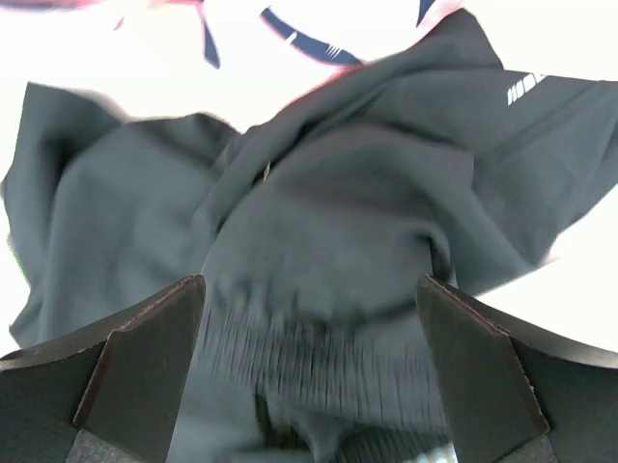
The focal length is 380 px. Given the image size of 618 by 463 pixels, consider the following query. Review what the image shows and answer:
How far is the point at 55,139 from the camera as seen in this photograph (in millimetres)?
236

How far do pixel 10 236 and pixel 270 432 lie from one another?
0.238 meters

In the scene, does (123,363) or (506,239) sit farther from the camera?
(506,239)

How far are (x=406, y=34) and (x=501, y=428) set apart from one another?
0.222 metres

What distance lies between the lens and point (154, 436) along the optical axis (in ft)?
0.343

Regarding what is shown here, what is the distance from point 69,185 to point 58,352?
0.674 feet

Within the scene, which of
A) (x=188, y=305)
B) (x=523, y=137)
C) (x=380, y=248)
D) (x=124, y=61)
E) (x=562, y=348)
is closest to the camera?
(x=562, y=348)

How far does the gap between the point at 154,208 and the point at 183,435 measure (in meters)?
0.161

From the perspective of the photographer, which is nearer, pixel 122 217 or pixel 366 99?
pixel 366 99

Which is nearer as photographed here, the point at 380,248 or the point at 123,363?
the point at 123,363

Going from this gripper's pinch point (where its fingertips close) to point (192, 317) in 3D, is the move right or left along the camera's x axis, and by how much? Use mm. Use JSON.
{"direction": "left", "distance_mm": 42}

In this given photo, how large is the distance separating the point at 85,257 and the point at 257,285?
12.6 cm

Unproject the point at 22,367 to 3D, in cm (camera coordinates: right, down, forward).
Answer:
(-4.8, 2.2, 6.1)

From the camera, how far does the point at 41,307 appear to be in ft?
0.842

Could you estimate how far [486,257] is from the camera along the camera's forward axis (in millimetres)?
237

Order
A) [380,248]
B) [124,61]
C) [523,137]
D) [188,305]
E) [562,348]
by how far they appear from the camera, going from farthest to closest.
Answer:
[124,61] → [523,137] → [380,248] → [188,305] → [562,348]

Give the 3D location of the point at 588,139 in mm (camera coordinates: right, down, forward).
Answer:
(184, -64, 250)

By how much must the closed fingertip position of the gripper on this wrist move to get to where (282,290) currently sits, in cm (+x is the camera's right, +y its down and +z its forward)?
(-1.7, 1.5, 8.3)

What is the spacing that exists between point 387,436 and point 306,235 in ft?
0.439

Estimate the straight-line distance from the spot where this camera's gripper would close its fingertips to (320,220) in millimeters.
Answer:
61

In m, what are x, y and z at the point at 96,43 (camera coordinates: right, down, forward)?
(-0.159, -0.140, 0.273)

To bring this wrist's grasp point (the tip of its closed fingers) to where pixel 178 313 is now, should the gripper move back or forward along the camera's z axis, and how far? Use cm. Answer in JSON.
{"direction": "back", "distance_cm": 2.7}

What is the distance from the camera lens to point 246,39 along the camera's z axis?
0.841 feet

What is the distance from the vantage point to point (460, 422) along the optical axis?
10.9 cm

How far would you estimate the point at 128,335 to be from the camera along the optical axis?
9.0 centimetres

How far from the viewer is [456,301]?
112 millimetres

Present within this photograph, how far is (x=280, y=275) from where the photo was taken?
0.733ft
